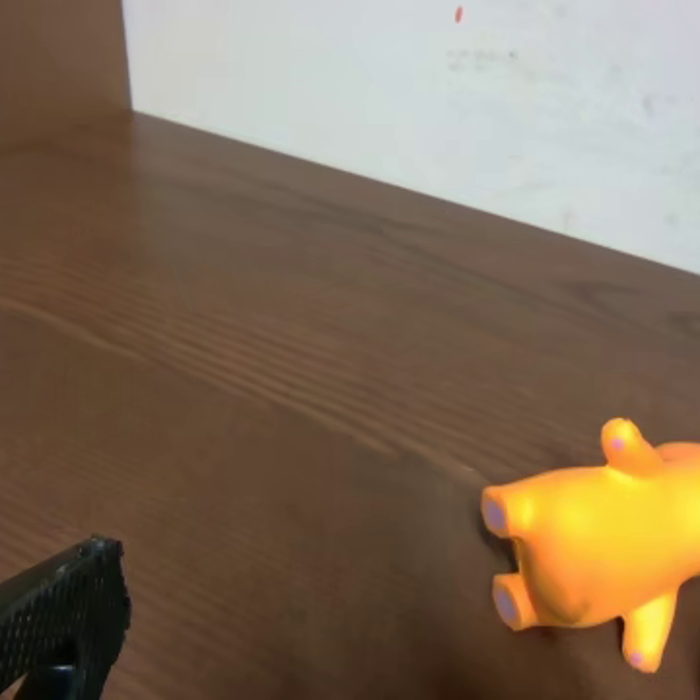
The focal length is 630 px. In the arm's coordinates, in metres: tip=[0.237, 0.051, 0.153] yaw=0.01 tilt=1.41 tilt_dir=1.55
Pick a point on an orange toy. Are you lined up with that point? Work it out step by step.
Orange toy: pixel (629, 525)
Where the gripper would land if it went straight down: below the picture
Gap right in the picture ≈ 0.101 m
Gap up in the picture ≈ 0.102 m
Picture right, in the arm's axes = (cos(yaw), sin(yaw)) = (cos(0.01), sin(0.01)) = (1.000, 0.010)
Picture up, in the arm's axes = (-sin(yaw), cos(yaw)) = (-0.010, 1.000)
Move = gap right * picture right + gap up * picture up = 0.101 * (1.000, 0.010) + 0.102 * (-0.010, 1.000) = (0.100, 0.103) m
Goal = tip + move = (0.237, 0.051) + (0.100, 0.103) = (0.337, 0.154) m
Length of the move = sqrt(0.100^2 + 0.103^2) = 0.144 m
Lined up (within 0.02 m)? 0.144 >= 0.02, so no
